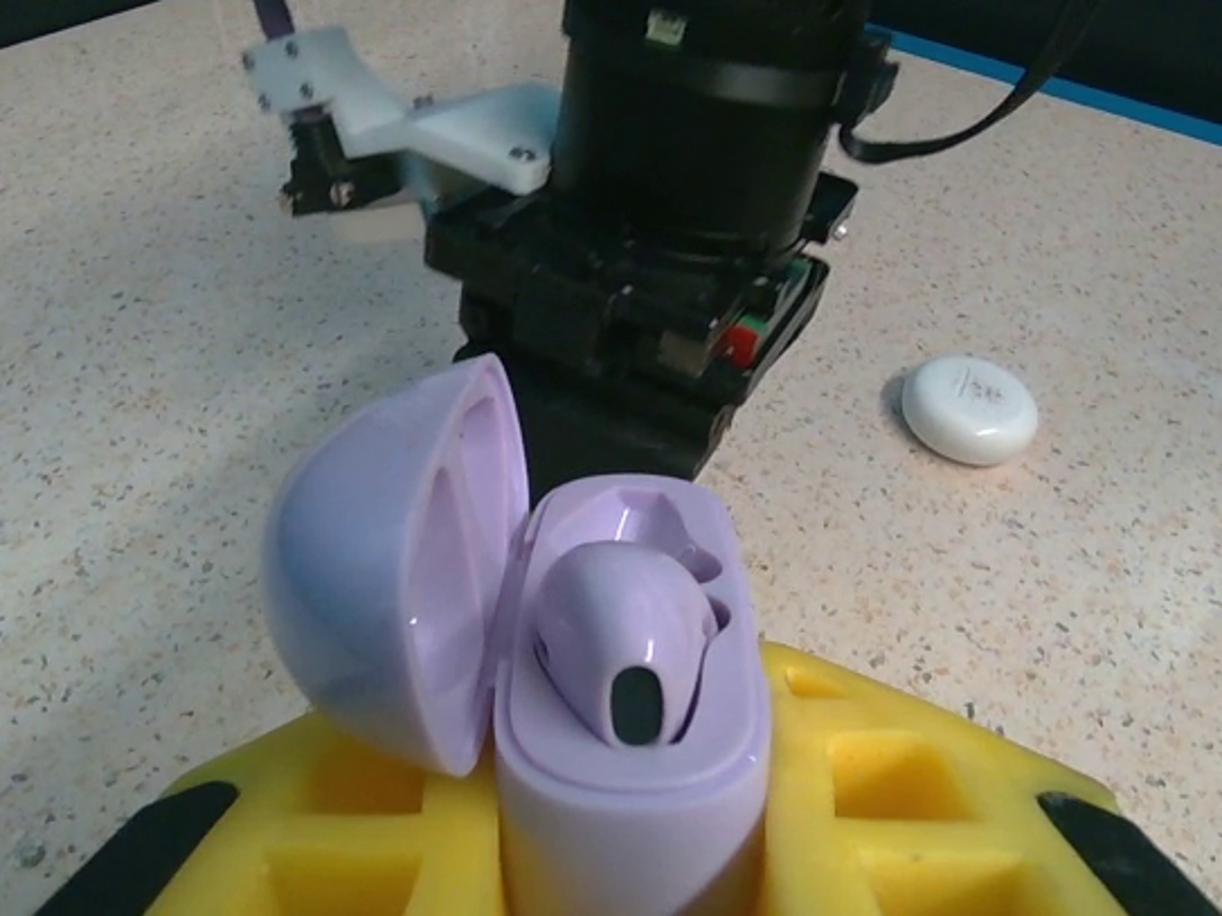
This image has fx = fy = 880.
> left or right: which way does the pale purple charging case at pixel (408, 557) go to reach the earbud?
right
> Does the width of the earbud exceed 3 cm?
Nope.
